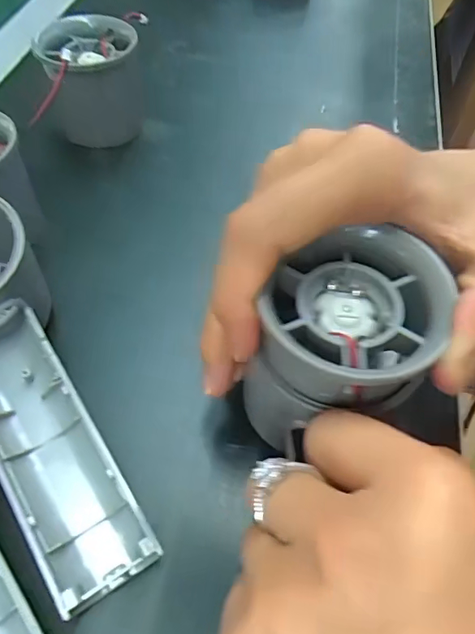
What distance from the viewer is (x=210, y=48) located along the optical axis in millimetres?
373

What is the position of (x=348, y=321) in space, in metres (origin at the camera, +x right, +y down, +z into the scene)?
(0.032, 0.001, 0.139)

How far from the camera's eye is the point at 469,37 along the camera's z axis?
0.430 metres

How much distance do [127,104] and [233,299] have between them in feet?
0.698

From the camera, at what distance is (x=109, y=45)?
0.912 feet

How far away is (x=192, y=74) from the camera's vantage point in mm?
349

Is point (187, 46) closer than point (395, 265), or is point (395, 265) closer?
point (395, 265)

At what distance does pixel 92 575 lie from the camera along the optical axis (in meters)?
0.154

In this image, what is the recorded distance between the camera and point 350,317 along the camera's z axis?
0.140 metres

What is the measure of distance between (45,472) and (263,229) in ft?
0.379

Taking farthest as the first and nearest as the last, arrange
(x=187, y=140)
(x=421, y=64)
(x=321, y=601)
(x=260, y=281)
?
(x=421, y=64), (x=187, y=140), (x=260, y=281), (x=321, y=601)

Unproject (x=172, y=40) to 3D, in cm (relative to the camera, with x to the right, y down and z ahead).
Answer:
(-5.0, -21.1, 37.1)

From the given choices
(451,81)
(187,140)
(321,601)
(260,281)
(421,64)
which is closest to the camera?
(321,601)

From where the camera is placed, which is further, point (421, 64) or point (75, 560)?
point (421, 64)

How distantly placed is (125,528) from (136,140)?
0.232 metres

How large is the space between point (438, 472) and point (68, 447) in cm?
12.9

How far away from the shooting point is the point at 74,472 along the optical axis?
0.169 metres

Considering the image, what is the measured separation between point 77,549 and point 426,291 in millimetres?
139

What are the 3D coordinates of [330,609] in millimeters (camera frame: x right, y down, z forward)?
(17, 52, 84)

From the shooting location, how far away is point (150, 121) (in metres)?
0.308

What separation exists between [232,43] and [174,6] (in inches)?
2.55

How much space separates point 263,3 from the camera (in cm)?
43.0
